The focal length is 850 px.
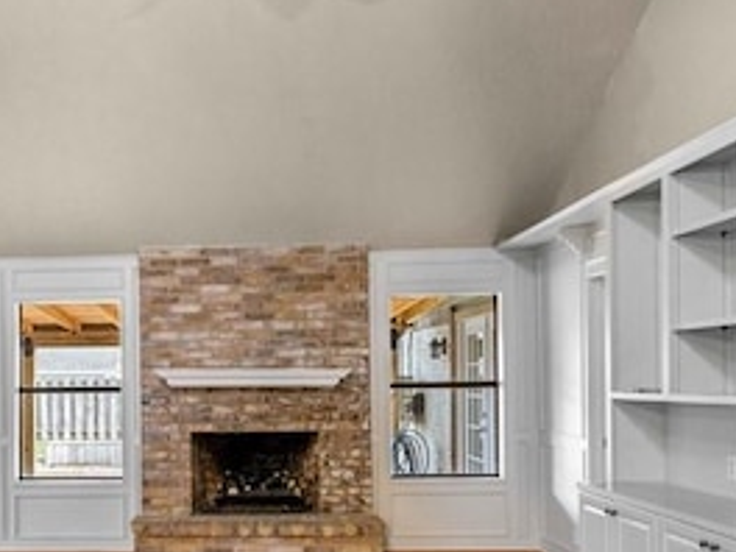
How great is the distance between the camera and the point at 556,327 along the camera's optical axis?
22.3 ft

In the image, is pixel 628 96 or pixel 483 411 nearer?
pixel 628 96

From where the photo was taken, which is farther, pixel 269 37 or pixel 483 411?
pixel 483 411

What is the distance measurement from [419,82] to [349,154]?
2.42 ft

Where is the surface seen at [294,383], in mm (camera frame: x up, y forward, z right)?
(-829, 6486, -594)

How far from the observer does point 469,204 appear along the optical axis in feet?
21.8

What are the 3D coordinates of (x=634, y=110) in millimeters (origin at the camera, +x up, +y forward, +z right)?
(957, 5498, 1492)

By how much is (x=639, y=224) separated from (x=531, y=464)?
268 centimetres

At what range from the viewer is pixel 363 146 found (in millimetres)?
5945

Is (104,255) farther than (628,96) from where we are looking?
Yes

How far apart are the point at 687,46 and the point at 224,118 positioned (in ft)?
8.61

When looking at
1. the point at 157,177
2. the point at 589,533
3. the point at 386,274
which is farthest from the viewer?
the point at 386,274

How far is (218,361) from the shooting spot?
6531mm

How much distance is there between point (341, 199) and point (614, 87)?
1897 millimetres

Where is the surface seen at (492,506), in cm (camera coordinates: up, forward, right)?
(-183, 692, 92)

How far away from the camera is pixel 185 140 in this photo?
566cm

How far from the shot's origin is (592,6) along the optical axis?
522cm

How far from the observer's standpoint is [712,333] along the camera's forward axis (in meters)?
4.52

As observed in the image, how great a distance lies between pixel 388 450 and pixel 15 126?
375 centimetres

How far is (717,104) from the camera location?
4.70 m

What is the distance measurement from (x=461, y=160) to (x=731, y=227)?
215 centimetres

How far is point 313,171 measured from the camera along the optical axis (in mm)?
6096

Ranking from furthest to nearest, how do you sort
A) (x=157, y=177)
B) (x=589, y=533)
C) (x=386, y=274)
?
(x=386, y=274)
(x=157, y=177)
(x=589, y=533)
